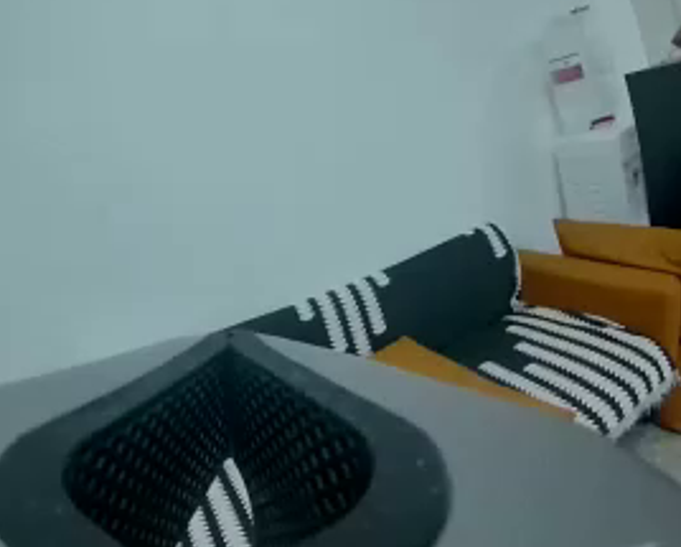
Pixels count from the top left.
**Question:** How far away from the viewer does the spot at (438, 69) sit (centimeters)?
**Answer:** Maybe 120.7 cm.

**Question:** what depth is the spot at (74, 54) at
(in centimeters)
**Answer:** About 73.8 cm.

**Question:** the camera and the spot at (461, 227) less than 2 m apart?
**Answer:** Yes

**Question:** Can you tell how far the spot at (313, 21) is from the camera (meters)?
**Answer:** Around 0.993 m.

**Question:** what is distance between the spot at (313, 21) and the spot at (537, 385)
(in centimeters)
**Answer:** 115.3 cm or so.

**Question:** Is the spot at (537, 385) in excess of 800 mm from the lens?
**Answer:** Yes

